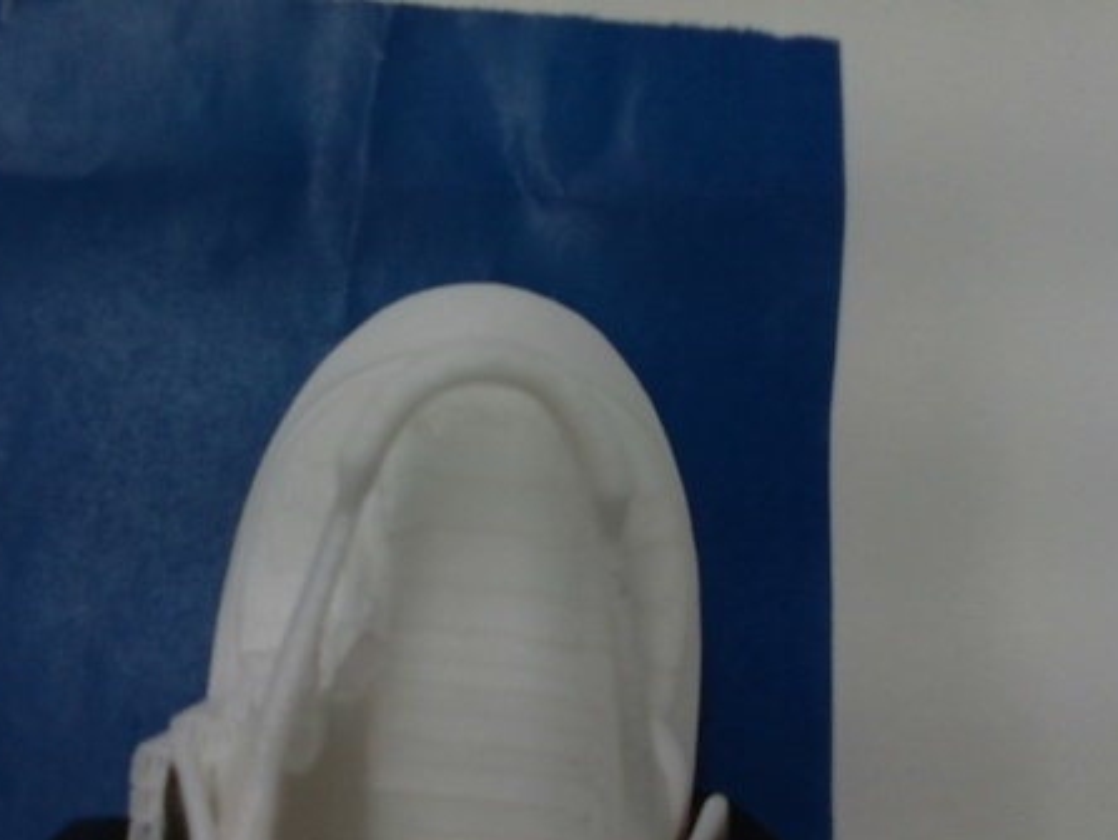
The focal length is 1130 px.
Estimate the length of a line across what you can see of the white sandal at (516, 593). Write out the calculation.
True size ≈ 5.8 cm
Edges: (224, 593), (698, 593)
Size in the image = 698 - 224 = 474 px
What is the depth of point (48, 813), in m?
0.15
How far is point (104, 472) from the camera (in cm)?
14.6
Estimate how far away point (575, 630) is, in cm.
12.4
